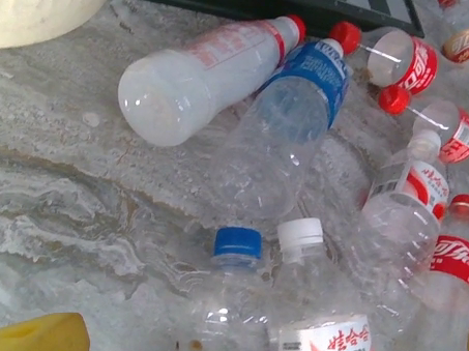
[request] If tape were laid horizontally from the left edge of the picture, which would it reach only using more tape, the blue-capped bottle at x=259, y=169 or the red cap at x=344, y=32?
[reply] The red cap
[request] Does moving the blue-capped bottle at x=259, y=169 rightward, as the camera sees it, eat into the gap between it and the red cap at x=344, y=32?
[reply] Yes
